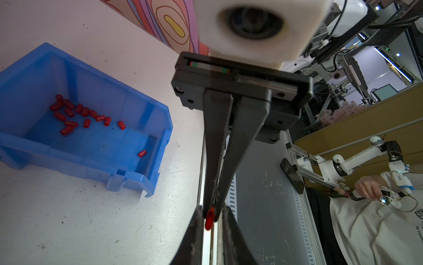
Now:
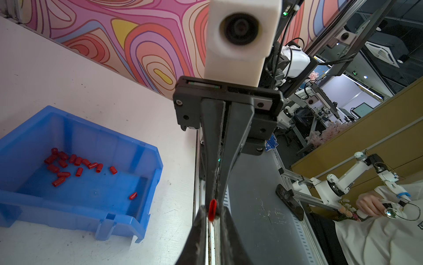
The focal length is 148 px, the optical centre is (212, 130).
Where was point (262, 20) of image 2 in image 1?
moved
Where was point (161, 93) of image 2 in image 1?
[171, 47]
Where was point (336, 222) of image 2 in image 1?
[332, 199]
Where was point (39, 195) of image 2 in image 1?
[48, 141]
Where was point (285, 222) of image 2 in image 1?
[285, 194]
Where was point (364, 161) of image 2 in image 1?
[379, 146]
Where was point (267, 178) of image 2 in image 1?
[274, 151]
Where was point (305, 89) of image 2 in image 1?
[334, 59]
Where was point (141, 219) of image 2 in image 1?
[151, 176]
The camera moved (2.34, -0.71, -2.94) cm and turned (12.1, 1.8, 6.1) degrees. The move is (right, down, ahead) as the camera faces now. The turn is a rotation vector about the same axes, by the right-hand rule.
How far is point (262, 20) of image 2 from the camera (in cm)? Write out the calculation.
Same point in image 1: it moved, so can't triangulate
Depth by eye ≈ 9.2 cm
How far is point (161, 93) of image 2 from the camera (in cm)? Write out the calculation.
Same point in image 1: (171, 47)
Lens distortion: small, but non-square pixels can throw off triangulation
Depth by eye ≈ 73.9 cm
